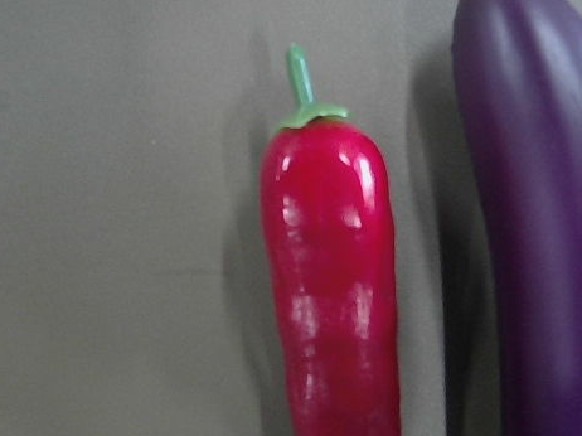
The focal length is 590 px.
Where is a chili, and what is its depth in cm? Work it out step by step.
Position in the image: (329, 306)
Edge pixels: (270, 276), (395, 266)
Span in pixels = sqrt((395 - 270)**2 + (276 - 266)**2) = 125 px
Actual span ~ 3.2 cm
Depth = focal length * actual span / span in pixels = 590 * 3.2 / 125 = 15.1 cm
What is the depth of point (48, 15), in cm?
17.2
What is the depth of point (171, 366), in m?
0.17
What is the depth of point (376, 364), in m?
0.14
